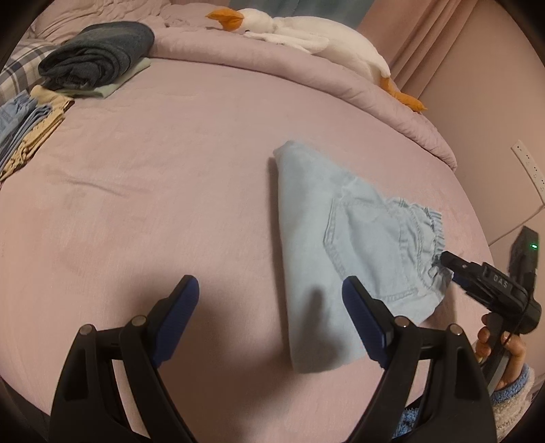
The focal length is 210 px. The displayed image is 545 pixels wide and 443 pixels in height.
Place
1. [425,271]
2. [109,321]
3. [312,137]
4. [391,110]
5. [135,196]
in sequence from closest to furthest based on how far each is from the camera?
[109,321]
[135,196]
[425,271]
[312,137]
[391,110]

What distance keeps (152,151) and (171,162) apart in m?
0.031

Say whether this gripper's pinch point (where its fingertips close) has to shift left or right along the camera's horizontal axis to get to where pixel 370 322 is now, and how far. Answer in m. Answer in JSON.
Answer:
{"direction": "right", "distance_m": 0.042}

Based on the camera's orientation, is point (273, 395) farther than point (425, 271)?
No

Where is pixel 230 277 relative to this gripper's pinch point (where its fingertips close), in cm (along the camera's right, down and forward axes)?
(-3.3, 0.7, 2.6)

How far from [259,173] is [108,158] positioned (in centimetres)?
17.7

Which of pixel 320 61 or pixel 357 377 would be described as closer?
pixel 357 377

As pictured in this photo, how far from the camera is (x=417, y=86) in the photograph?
103.1cm

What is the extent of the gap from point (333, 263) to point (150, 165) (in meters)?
0.198

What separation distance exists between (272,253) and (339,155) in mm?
216

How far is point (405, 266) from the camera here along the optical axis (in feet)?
0.582

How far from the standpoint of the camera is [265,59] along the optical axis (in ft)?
1.272

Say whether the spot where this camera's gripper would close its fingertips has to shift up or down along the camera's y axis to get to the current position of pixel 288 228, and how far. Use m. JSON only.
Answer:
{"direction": "up", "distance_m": 0.031}

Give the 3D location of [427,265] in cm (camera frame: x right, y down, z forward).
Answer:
(17.7, 4.9, 19.0)

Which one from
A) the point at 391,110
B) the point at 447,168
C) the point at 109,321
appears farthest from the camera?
the point at 447,168

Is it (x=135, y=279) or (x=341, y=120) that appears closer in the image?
(x=135, y=279)

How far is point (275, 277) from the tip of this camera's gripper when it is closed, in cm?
4.0

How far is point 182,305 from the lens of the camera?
0.089m

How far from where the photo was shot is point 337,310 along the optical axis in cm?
13.8

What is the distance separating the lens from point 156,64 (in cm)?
31.5

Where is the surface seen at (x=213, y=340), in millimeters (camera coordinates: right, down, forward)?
(-42, 82, 125)

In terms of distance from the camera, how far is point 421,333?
2.40 inches

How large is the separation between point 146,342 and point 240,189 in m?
0.168

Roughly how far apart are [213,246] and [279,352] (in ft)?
0.325

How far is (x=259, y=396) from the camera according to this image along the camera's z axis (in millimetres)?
110

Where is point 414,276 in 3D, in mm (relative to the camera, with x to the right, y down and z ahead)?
(146, 56, 177)

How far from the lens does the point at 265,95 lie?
0.348 m
